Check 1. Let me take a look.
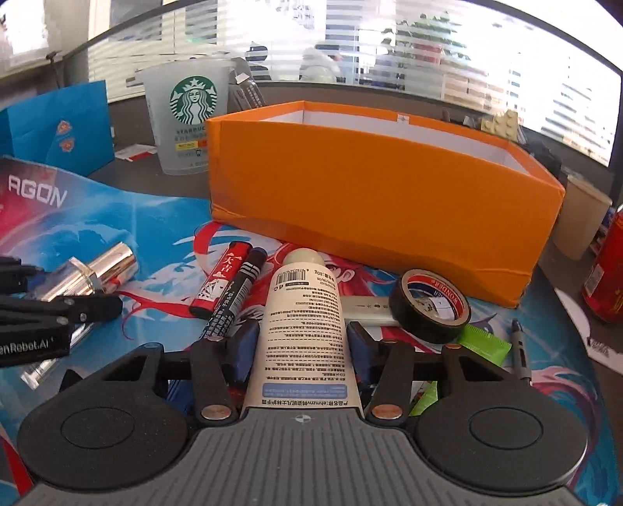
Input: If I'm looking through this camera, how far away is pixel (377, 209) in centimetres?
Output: Approx. 19.6 centimeters
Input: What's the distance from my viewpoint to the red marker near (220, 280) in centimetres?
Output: Approx. 19.7 centimeters
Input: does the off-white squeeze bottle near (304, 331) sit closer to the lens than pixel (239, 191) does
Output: Yes
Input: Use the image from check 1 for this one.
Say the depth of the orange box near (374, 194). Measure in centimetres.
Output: Approx. 19.1 centimeters
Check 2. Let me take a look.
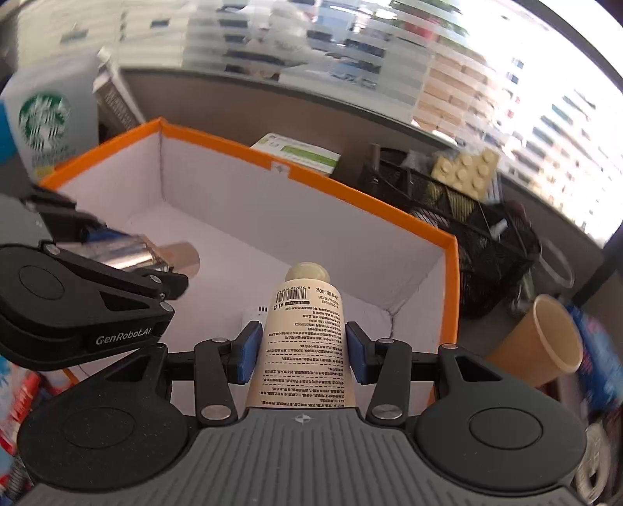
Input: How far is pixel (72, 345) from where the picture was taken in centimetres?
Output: Approx. 6.7 centimeters
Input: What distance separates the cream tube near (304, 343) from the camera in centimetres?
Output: Approx. 11.3 centimeters
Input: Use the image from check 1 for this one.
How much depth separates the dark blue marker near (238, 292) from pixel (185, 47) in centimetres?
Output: Approx. 29.5 centimeters
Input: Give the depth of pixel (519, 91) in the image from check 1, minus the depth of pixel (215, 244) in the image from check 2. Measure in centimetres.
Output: 4.4 centimeters
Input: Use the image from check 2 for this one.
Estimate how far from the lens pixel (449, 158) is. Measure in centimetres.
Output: Approx. 27.6 centimeters
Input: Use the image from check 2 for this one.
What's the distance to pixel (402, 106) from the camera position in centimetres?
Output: Approx. 27.4 centimeters
